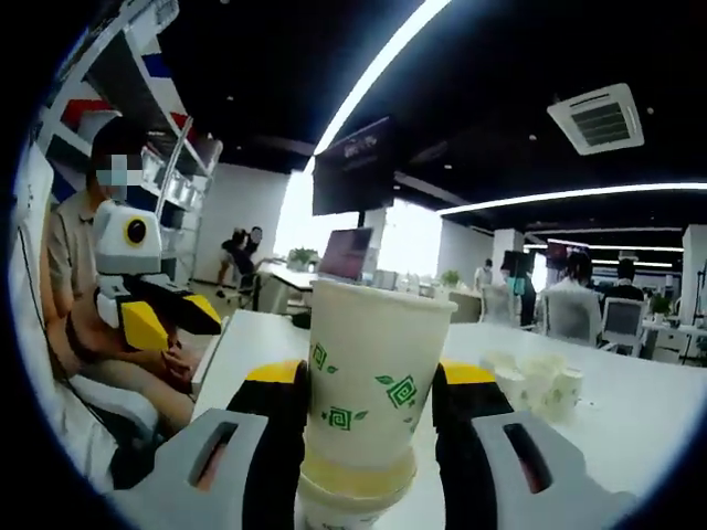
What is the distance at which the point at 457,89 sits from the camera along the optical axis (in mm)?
1857

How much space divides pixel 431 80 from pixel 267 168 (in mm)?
3872

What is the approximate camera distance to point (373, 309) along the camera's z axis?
0.084 meters

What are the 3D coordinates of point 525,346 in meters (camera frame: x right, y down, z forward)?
(0.580, 0.326, 0.669)

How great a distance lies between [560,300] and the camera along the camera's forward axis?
1.035 meters

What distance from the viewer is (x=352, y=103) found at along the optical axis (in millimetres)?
2140

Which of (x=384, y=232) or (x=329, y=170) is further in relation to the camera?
(x=384, y=232)

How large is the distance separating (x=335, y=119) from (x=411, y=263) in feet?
12.584

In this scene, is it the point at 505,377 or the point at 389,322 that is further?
the point at 505,377

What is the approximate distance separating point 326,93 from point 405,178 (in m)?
2.454

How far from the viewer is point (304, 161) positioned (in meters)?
4.404

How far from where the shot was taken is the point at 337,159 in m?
1.061

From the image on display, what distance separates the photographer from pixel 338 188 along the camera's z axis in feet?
3.485

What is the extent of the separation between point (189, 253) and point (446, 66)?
3.846 metres

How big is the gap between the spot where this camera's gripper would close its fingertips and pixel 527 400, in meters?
0.286

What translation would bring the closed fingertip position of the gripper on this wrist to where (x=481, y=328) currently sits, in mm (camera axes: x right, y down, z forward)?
(521, 277, 838)

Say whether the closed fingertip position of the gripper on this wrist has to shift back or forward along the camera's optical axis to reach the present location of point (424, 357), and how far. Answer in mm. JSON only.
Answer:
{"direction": "back", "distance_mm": 39}

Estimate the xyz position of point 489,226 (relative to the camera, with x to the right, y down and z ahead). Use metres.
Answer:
(3.368, -0.838, 5.755)

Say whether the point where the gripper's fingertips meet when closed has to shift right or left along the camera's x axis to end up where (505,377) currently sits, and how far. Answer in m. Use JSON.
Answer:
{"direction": "right", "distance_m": 0.175}

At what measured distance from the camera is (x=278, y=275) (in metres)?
0.929

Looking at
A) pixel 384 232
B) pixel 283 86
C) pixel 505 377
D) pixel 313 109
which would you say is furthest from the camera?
pixel 384 232

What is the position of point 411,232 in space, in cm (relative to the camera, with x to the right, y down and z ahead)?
(107.9, -60.7, 558.0)

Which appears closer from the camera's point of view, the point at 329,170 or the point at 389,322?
the point at 389,322

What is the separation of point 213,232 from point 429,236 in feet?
16.299

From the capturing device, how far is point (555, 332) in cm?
107.0

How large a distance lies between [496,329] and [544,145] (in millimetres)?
2734

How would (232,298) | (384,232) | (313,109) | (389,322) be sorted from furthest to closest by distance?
(384,232), (232,298), (313,109), (389,322)
